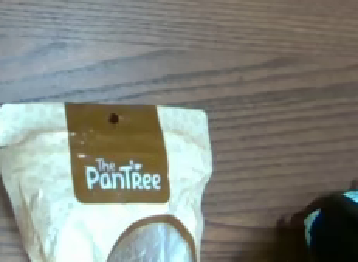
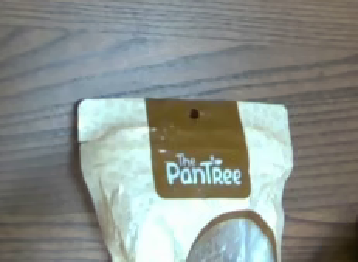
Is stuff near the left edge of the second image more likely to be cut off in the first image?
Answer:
yes
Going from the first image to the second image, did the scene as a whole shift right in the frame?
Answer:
yes
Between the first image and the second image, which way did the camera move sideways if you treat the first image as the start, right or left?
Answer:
left
